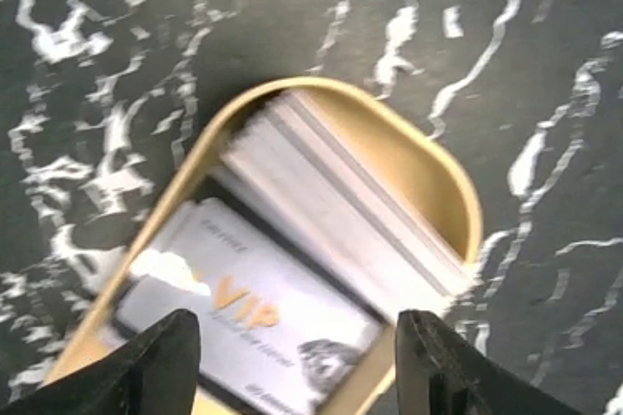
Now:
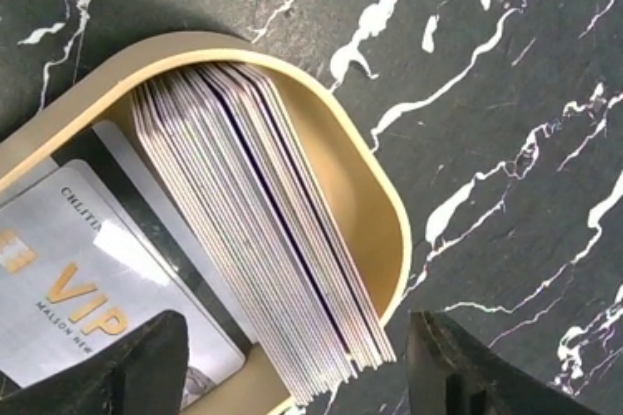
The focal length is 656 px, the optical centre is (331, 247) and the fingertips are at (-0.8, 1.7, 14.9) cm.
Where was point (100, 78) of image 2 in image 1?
[201, 137]
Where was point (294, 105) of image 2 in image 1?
[349, 113]
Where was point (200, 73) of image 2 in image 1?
[262, 107]
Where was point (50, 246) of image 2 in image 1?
[208, 265]
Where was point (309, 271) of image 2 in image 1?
[390, 241]
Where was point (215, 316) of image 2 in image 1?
[347, 295]
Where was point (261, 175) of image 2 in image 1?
[319, 166]
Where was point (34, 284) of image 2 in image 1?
[204, 297]
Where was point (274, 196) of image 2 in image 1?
[334, 185]
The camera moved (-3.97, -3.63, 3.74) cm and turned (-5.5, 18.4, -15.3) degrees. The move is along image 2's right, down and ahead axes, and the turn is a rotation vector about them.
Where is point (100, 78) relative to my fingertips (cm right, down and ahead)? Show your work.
In image 1: (201, 137)
Lens distortion: small
With the camera's turn undone = (201, 137) rotated by (5.5, -18.4, 15.3) degrees = (5, -12)
Shift in x = 5 - 100 = -95 px
Pixels from centre = 5 - 331 = -326 px
Depth = (focal length * move right - pixels from centre * move ahead) / shift = (656 * (-3.97) - (-326) * 3.74) / (-95) = (-2604.32 - (-1219.24)) / (-95) = -1385.08 / (-95) = 14.6 cm
Right of the camera = (x - centre x) * depth / focal length = (100 - 331) * 14.6 / 656 = -5.1 cm
Down from the camera = (y - centre y) * depth / focal length = (78 - 247) * 14.6 / 656 = -3.8 cm
Offset = (right, down, depth) - fingertips = (-5.1, -3.8, 14.6) - (-0.8, 1.7, 14.9) = (-4.3, -5.5, -0.3) cm
Would closing now pinch that exact spot? no
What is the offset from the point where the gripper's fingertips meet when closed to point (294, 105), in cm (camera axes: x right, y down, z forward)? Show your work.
In image 1: (349, 113)
Lens distortion: small
With the camera's turn undone = (349, 113) rotated by (5.5, -18.4, 15.3) degrees = (180, 21)
Shift in x = 180 - 294 = -114 px
Pixels from centre = 180 - 331 = -151 px
Depth = (focal length * move right - pixels from centre * move ahead) / shift = (656 * (-3.97) - (-151) * 3.74) / (-114) = (-2604.32 - (-564.74)) / (-114) = -2039.58 / (-114) = 17.9 cm
Right of the camera = (x - centre x) * depth / focal length = (294 - 331) * 17.9 / 656 = -1.0 cm
Down from the camera = (y - centre y) * depth / focal length = (105 - 247) * 17.9 / 656 = -3.9 cm
Offset = (right, down, depth) - fingertips = (-1.0, -3.9, 17.9) - (-0.8, 1.7, 14.9) = (-0.2, -5.6, 3.0) cm
Would closing now pinch that exact spot? no
